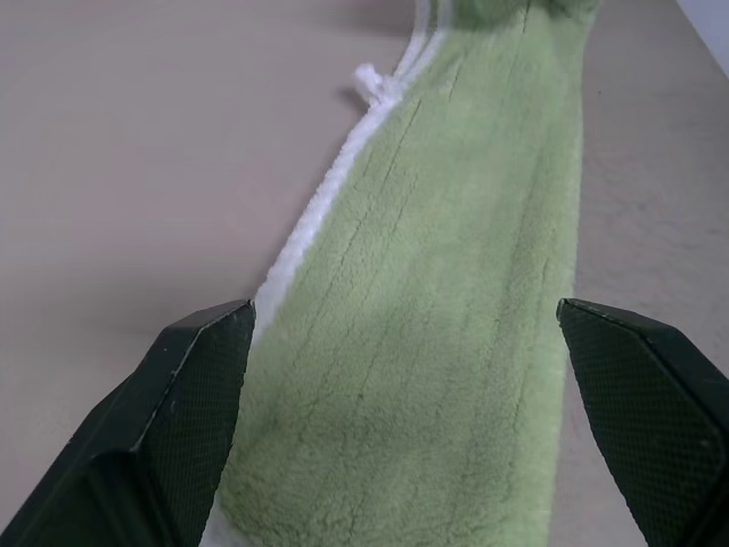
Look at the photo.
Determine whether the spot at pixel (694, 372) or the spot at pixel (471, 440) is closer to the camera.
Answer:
The spot at pixel (694, 372) is closer.
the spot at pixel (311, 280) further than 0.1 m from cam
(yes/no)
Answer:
yes
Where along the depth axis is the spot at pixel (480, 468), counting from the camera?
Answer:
Around 0.132 m.
